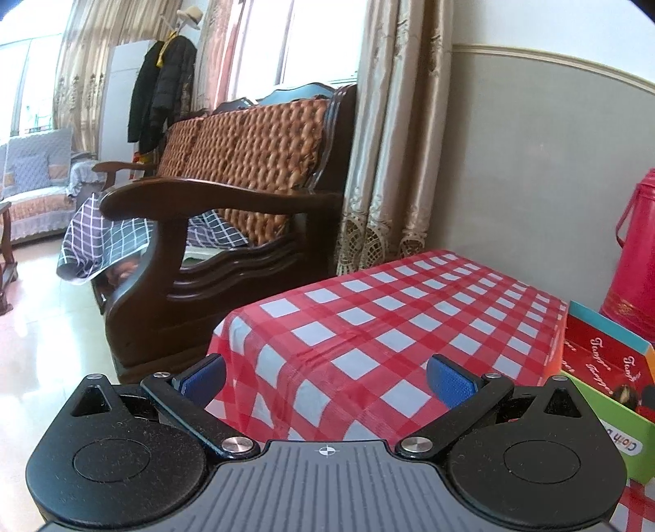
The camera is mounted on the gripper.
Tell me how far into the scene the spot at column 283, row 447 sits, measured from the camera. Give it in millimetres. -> 60 mm
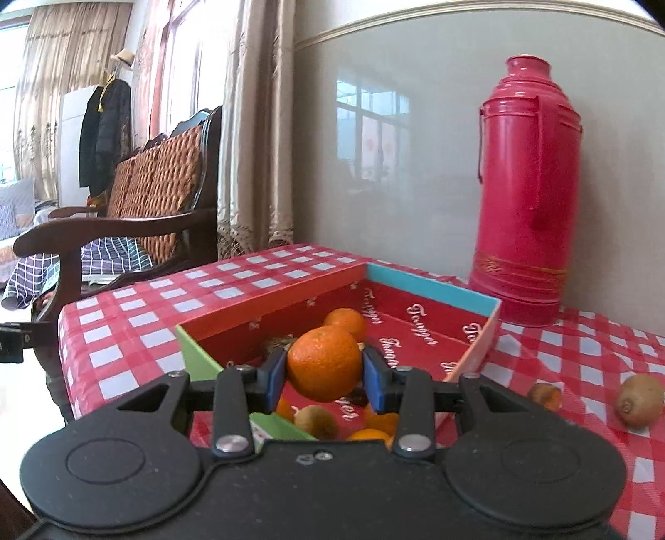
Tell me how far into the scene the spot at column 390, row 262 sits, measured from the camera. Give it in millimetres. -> 582 mm
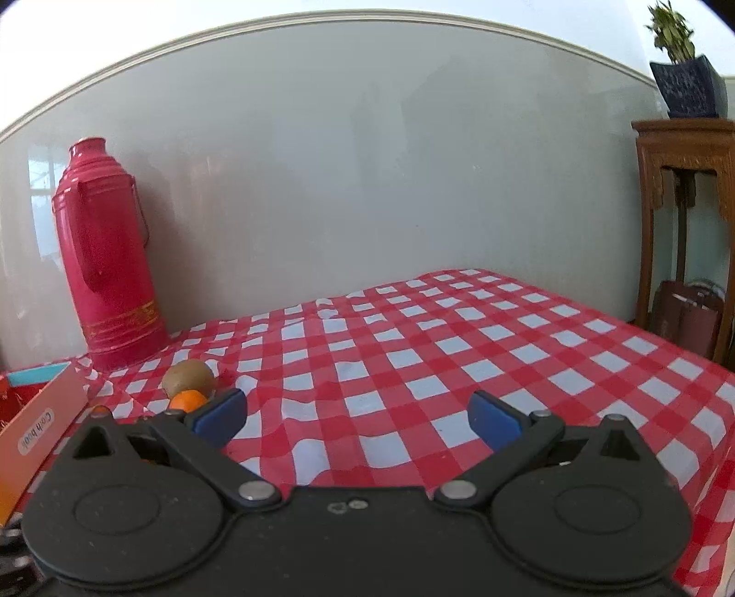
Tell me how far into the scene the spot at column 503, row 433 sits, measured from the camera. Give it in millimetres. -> 98 mm
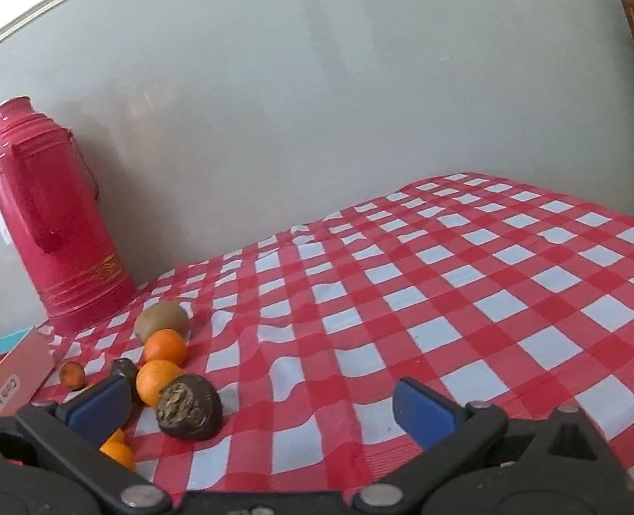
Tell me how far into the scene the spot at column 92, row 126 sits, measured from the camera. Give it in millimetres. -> 571 mm
